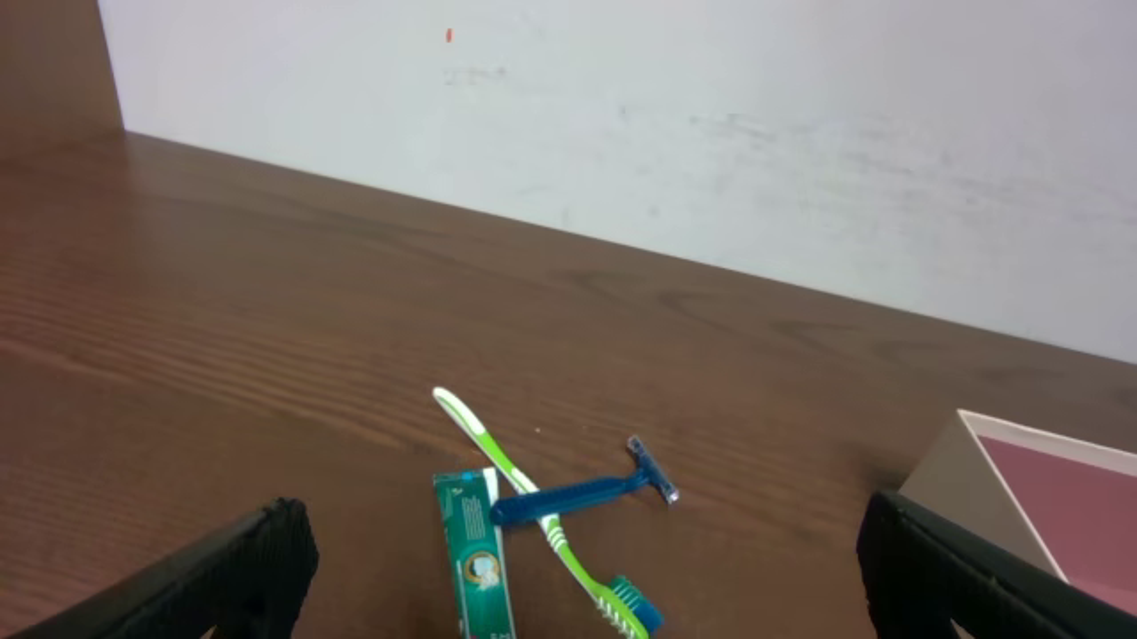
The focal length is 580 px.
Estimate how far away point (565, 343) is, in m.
0.444
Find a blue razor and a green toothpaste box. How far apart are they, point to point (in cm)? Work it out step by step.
Blue razor: pixel (523, 508), depth ≈ 28.5 cm
Green toothpaste box: pixel (464, 489), depth ≈ 29.2 cm
Difference across the image ≈ 3.1 cm
Depth difference = 29.2 − 28.5 = 0.7 cm
Distance = √(difference across the image² + depth difference²) = √(3.1² + 0.7²) = 3.2 cm
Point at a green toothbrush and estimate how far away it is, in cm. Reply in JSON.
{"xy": [617, 613], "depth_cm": 25.3}
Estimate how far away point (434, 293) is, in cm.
46.8
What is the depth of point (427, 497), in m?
0.297
